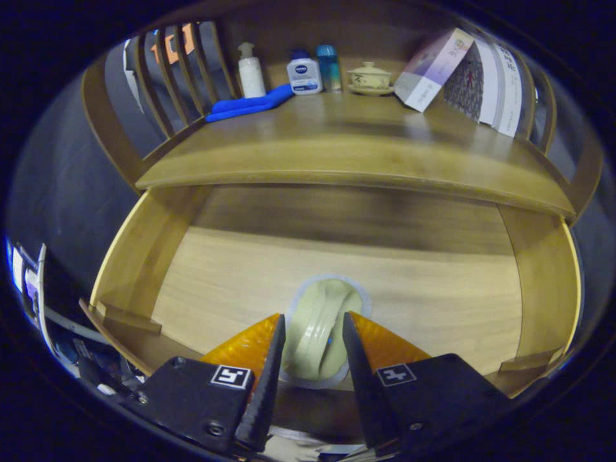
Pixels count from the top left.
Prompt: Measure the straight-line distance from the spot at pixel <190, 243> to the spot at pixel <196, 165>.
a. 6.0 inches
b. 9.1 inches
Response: a

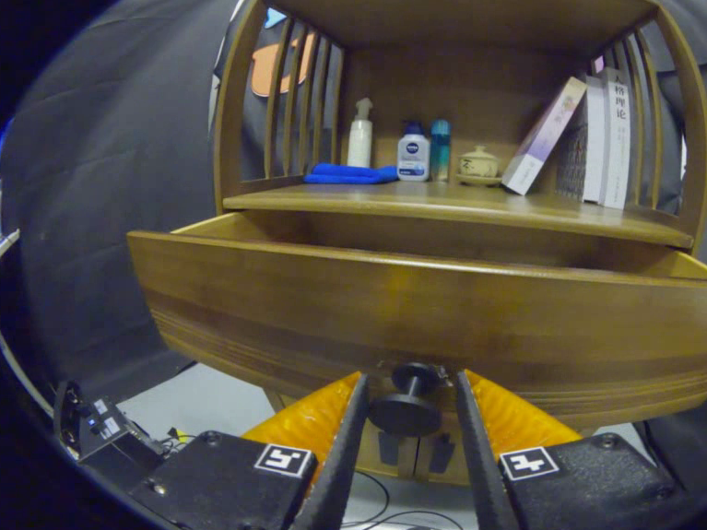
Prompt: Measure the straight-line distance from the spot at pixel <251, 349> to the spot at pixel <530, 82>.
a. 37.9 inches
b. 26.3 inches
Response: b

